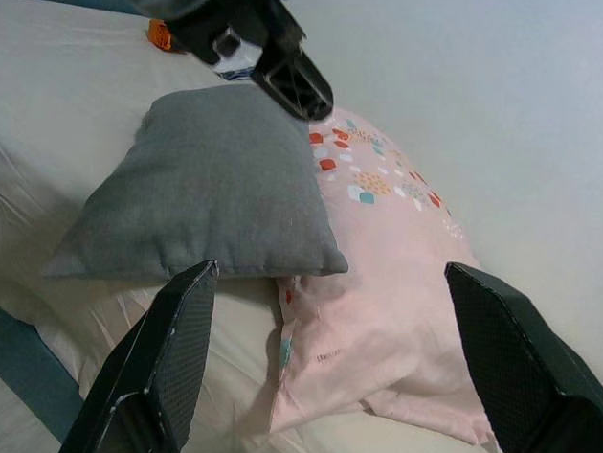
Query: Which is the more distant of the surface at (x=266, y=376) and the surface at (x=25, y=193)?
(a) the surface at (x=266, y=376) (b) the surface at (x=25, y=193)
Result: b
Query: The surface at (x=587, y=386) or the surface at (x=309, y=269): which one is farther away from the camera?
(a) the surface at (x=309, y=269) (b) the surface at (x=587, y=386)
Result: a
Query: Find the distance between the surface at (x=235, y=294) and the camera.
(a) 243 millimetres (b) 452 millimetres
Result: b
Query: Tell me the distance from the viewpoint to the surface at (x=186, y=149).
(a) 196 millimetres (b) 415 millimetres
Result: b
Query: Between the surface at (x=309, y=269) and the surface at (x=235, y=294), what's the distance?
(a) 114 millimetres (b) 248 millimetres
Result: a
